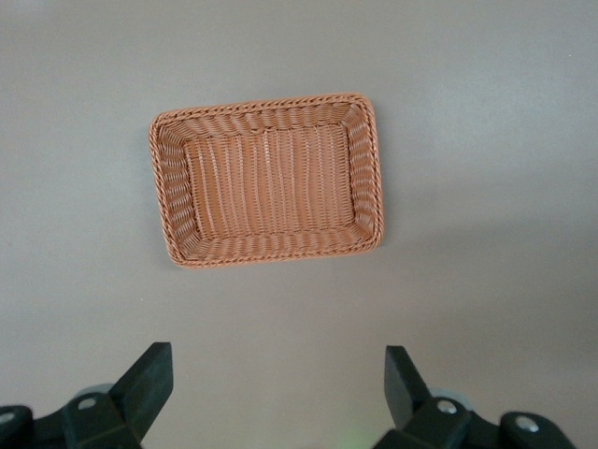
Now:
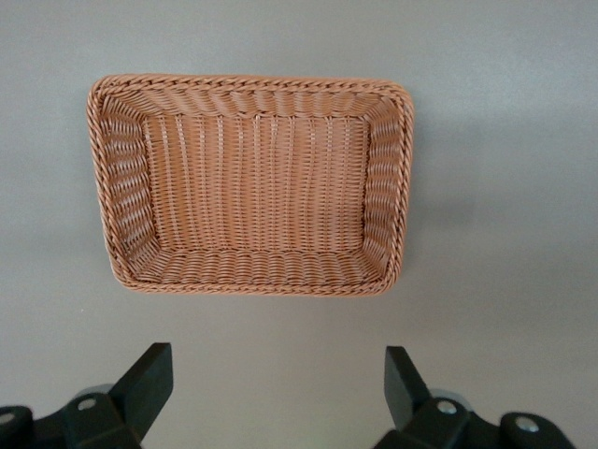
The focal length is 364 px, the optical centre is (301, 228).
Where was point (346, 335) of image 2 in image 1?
[353, 297]
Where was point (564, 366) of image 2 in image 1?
[539, 306]
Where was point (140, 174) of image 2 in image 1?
[184, 183]
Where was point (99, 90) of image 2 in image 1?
[157, 123]
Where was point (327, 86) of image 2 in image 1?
[311, 101]
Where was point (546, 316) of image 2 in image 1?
[513, 264]
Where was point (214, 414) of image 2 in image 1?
[252, 382]
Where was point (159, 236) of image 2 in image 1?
[199, 229]
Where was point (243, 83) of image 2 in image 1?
[253, 106]
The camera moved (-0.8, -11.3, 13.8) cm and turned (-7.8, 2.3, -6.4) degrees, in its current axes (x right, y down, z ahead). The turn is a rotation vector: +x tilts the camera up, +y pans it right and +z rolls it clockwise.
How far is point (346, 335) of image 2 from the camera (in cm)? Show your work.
Same point in image 1: (353, 297)
Lens distortion: small
With the camera's turn undone = (353, 297) rotated by (7.8, -2.3, 6.4) degrees = (332, 251)
Shift in y = 251 - 335 = -84 px
Pixels from centre = 251 - 228 = 23 px
Depth = (focal length · move down - pixels from centre · move ahead) / shift = (364 · (-11.3) - 23 · 13.8) / (-84) = (-4113.2 - 317.4) / (-84) = -4430.6 / (-84) = 52.7 cm
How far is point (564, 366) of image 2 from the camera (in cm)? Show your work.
Same point in image 1: (539, 306)
Lens distortion: small
With the camera's turn undone = (539, 306) rotated by (7.8, -2.3, 6.4) degrees = (506, 278)
Shift in y = 278 - 366 = -88 px
Pixels from centre = 278 - 228 = 50 px
Depth = (focal length · move down - pixels from centre · move ahead) / shift = (364 · (-11.3) - 50 · 13.8) / (-88) = (-4113.2 - 690) / (-88) = -4803.2 / (-88) = 54.6 cm
